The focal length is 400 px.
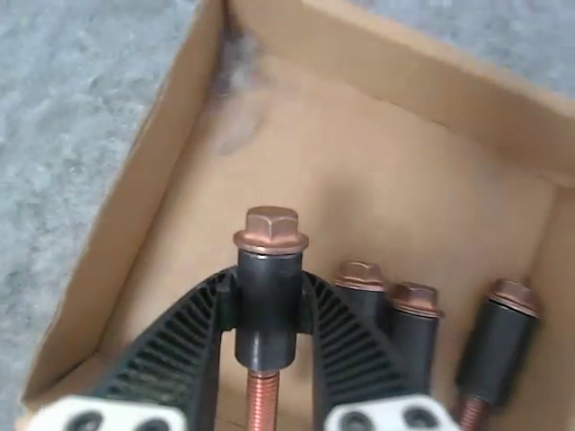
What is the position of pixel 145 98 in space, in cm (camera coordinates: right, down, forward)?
(-6.3, -4.9, 16.8)

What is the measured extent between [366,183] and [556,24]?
0.114 meters

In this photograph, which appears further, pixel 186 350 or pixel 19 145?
pixel 19 145

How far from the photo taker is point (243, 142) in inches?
6.44

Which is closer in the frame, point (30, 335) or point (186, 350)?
point (186, 350)

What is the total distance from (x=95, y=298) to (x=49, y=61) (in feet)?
0.341

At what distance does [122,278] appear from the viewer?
0.493 ft

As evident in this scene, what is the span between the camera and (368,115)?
16.7 cm

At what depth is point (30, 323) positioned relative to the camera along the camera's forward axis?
0.156 m

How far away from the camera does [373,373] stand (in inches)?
3.41

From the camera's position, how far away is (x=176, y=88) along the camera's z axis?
131 millimetres

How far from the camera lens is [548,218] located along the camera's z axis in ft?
0.548

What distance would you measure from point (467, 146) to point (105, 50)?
15.6 cm

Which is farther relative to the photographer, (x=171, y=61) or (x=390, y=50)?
(x=171, y=61)

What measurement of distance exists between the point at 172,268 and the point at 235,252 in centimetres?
2.5

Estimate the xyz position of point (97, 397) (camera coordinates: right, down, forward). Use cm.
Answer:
(-3.8, 3.5, 7.8)

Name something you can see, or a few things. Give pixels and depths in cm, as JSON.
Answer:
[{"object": "sleeved bolt", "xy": [268, 297], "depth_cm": 11.1}]

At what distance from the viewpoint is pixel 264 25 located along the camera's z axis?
143 mm
